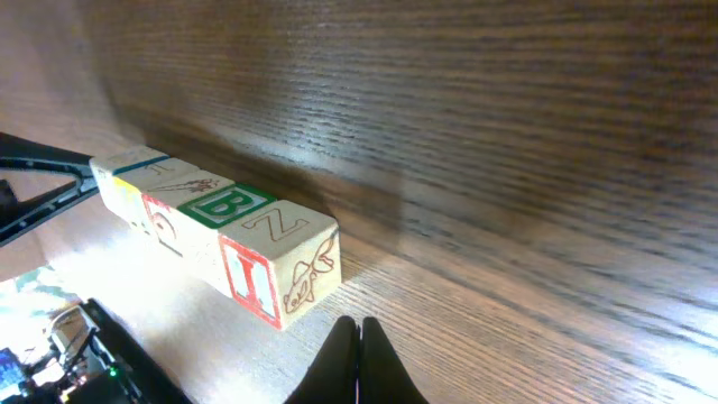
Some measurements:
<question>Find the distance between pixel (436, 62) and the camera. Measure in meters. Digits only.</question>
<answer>0.085</answer>
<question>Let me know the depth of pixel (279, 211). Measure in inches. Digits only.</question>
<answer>5.3</answer>
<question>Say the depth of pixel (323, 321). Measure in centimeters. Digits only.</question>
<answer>16.1</answer>
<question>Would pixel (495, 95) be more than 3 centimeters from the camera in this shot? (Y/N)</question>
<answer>Y.</answer>
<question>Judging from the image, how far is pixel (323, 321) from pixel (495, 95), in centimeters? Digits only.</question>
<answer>12.0</answer>
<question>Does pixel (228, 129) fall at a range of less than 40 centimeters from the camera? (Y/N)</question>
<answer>Y.</answer>
